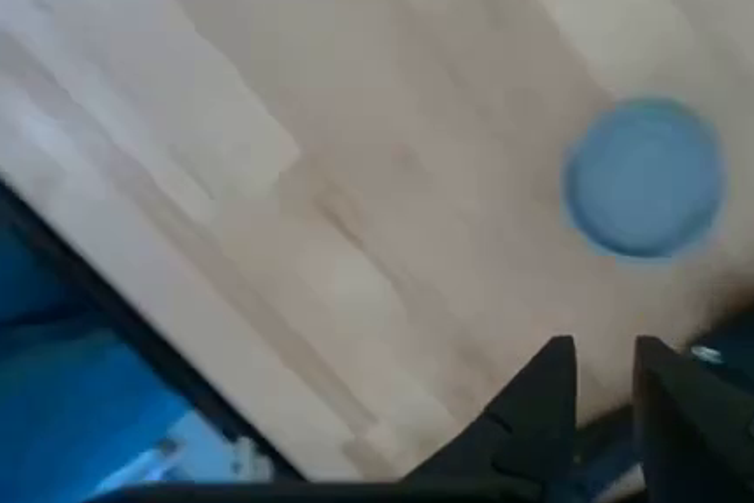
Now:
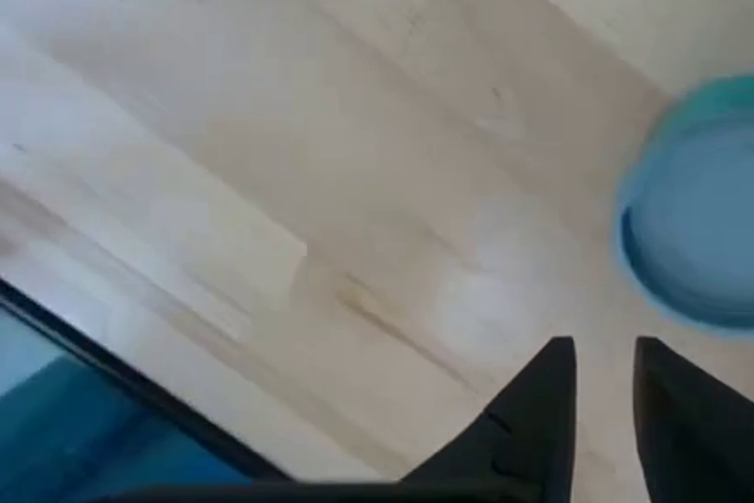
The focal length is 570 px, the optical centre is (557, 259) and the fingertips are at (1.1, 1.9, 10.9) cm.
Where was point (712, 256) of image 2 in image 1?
[619, 204]
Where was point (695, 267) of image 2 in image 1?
[606, 211]
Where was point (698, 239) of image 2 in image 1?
[613, 191]
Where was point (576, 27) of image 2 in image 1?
[564, 42]
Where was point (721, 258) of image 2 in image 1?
[624, 206]
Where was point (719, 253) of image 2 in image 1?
[624, 203]
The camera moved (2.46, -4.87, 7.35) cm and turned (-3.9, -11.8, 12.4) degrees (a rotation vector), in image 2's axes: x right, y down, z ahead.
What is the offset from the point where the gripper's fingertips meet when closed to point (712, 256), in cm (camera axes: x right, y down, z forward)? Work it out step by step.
In image 1: (619, 204)
Lens distortion: small
With the camera's turn undone = (619, 204) rotated by (3.9, 11.8, -12.4) degrees = (724, 136)
Parallax in y = 136 − 256 = -120 px
Pixels from centre = 136 − 259 = -123 px
Depth = (focal length × move down − pixels from centre × move ahead) / parallax = (570 × (-4.87) − (-123) × 7.35) / (-120) = (-2775.9 − (-904.05)) / (-120) = -1871.85 / (-120) = 15.6 cm
Right of the camera = (x − centre x) × depth / focal length = (712 − 557) × 15.6 / 570 = 4.2 cm
Down from the camera = (y − centre y) × depth / focal length = (256 − 259) × 15.6 / 570 = -0.1 cm
From the fingertips = (right, down, depth) − fingertips = (4.2, -0.1, 15.6) − (1.1, 1.9, 10.9) = (3.1, -2.0, 4.7) cm
Between the fingers? no
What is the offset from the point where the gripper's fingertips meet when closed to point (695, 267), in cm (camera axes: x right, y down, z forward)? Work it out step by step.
In image 1: (606, 211)
Lens distortion: small
With the camera's turn undone = (606, 211) rotated by (3.9, 11.8, -12.4) degrees = (712, 146)
Parallax in y = 146 − 267 = -121 px
Pixels from centre = 146 − 259 = -113 px
Depth = (focal length × move down − pixels from centre × move ahead) / parallax = (570 × (-4.87) − (-113) × 7.35) / (-121) = (-2775.9 − (-830.55)) / (-121) = -1945.35 / (-121) = 16.1 cm
Right of the camera = (x − centre x) × depth / focal length = (695 − 557) × 16.1 / 570 = 3.9 cm
Down from the camera = (y − centre y) × depth / focal length = (267 − 259) × 16.1 / 570 = 0.2 cm
From the fingertips = (right, down, depth) − fingertips = (3.9, 0.2, 16.1) − (1.1, 1.9, 10.9) = (2.8, -1.7, 5.2) cm
Between the fingers? no
